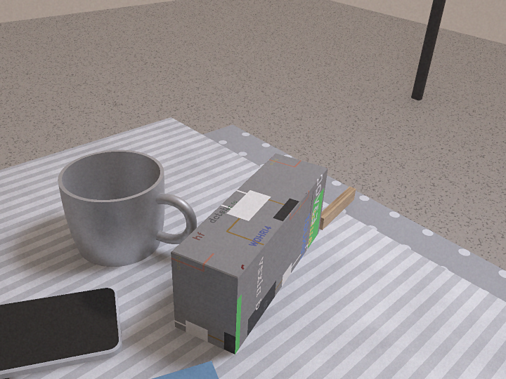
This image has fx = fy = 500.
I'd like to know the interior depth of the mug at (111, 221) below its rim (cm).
7.5 centimetres
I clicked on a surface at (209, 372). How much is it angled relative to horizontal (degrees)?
0°
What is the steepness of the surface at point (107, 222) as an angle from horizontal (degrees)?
89°
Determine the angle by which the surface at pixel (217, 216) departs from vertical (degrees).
90°
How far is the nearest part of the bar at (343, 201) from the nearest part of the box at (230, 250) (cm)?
0.8 centimetres
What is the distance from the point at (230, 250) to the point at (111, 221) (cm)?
12.5 centimetres
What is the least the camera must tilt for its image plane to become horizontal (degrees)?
58°
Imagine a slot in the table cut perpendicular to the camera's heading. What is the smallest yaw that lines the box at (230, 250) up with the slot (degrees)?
63°
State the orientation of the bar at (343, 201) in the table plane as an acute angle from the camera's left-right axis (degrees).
54°
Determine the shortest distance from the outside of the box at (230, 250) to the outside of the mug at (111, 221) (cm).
3.0 centimetres
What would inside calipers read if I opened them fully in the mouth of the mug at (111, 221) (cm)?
8.8 centimetres
